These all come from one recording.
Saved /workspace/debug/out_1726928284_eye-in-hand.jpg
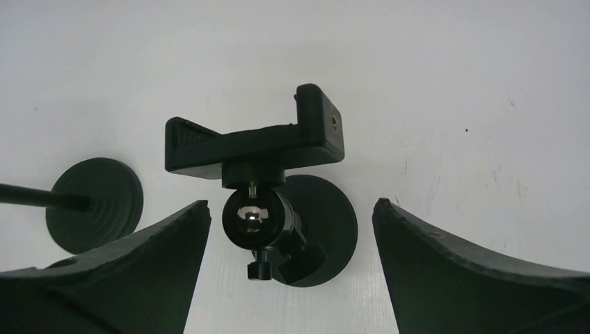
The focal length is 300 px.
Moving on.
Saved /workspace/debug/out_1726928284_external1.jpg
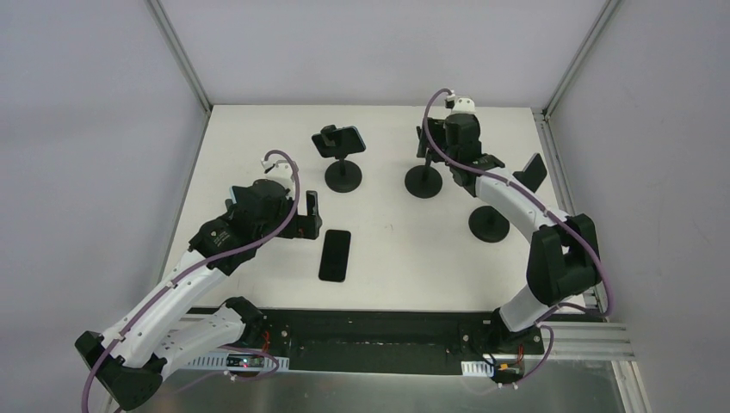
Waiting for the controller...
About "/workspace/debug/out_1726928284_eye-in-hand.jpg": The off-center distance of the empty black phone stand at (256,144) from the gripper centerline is 13 millimeters to the left.
